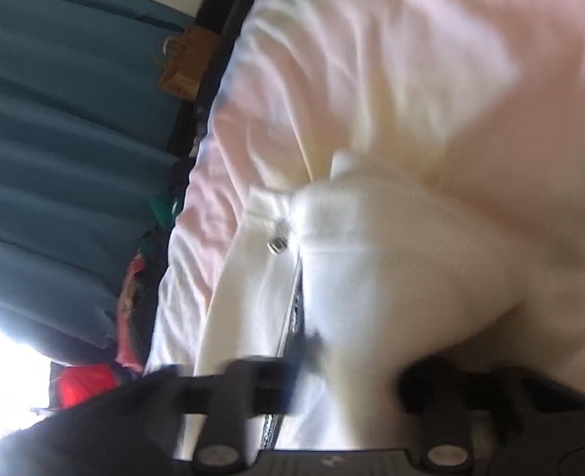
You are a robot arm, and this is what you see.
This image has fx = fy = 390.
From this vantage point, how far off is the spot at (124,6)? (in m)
The distance from the camera to the spot at (124,6) is 1.452 metres.

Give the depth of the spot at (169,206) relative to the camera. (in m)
From the viewpoint of this photo, the spot at (169,206) is 1.168 metres away.

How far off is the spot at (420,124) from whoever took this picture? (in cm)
The distance between the lens and the spot at (420,124) is 18.6 centimetres.

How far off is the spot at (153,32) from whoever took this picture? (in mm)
The spot at (153,32) is at a depth of 1533 millimetres.

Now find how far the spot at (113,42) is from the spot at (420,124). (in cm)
Measured in 3D, the distance from the spot at (420,124) to the spot at (113,42) is 173.5 centimetres.

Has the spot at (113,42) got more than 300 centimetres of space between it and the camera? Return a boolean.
False

